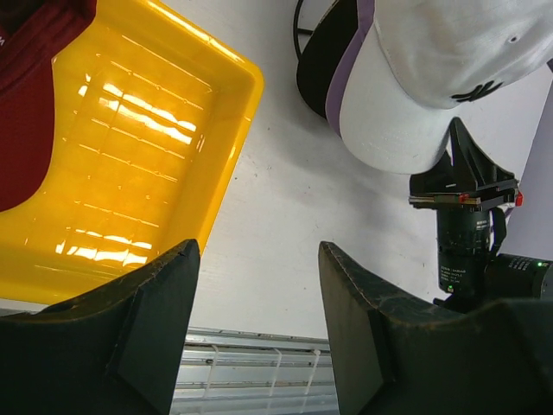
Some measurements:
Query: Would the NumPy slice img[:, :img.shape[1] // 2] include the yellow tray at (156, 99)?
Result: yes
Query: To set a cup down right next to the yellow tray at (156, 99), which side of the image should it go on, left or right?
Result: left
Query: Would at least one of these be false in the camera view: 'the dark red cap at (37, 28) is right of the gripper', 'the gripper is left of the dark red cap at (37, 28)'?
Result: yes
